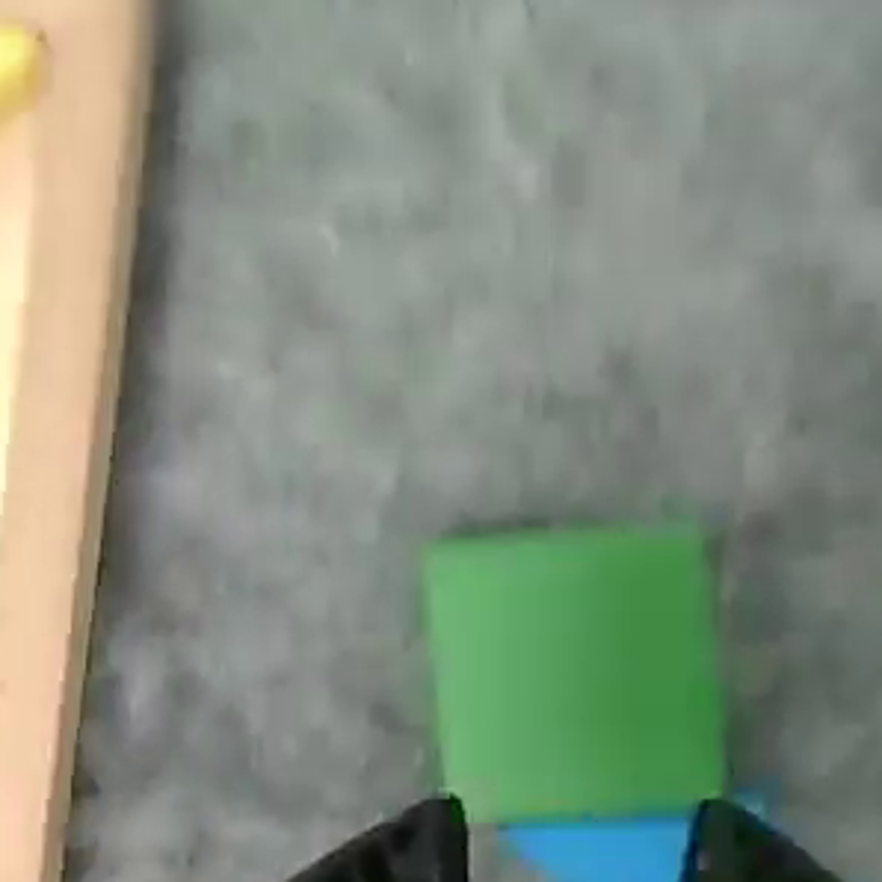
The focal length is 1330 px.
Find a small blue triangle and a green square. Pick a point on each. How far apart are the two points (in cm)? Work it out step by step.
Small blue triangle: pixel (608, 871), depth: about 17.1 cm
Green square: pixel (575, 670), depth: about 16.8 cm
Gap in the image plane: about 2.6 cm
Depth gap = 17.1 - 16.8 = 0.3 cm
Distance = sqrt(gap in the image plane^2 + depth gap^2) = sqrt(2.6^2 + 0.3^2) = 2.6 cm
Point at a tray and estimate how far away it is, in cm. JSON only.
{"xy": [57, 513], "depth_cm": 16.3}
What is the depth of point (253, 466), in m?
0.175
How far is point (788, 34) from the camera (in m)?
0.175
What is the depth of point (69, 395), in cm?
16.2
